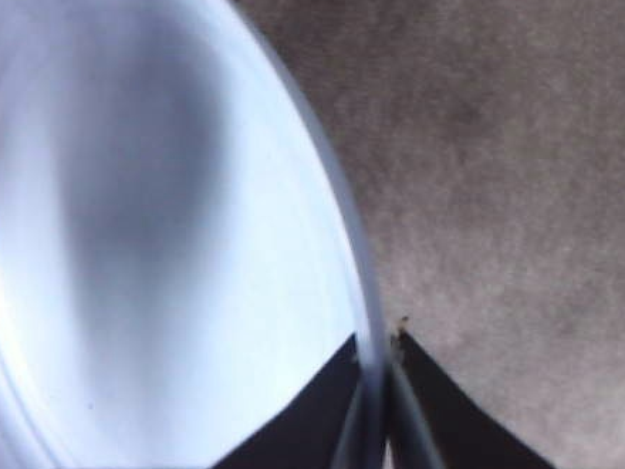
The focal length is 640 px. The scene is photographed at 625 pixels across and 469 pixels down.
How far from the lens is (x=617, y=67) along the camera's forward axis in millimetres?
201

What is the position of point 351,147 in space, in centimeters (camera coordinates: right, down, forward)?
(1.6, -3.6, 26.2)

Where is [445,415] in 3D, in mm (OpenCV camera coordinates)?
(20, 27, 94)

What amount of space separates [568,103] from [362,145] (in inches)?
3.26

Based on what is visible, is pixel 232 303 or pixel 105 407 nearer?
pixel 232 303

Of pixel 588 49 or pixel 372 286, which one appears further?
pixel 588 49

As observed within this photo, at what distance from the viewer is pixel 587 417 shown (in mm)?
205

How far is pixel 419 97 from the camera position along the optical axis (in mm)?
244

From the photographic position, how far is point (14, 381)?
0.233 meters

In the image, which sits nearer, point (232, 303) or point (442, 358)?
point (232, 303)

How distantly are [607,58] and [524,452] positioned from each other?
16.3 centimetres

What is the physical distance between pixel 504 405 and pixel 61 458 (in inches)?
5.89

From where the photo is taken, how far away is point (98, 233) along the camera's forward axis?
21.3 cm

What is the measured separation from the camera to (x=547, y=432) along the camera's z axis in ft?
0.697

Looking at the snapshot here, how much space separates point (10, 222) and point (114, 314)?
1.99 inches

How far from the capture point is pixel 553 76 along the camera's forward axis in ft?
0.700

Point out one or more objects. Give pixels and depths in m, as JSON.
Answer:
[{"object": "plate", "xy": [127, 201], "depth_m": 0.204}]

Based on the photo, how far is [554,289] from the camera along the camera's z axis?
0.212 m
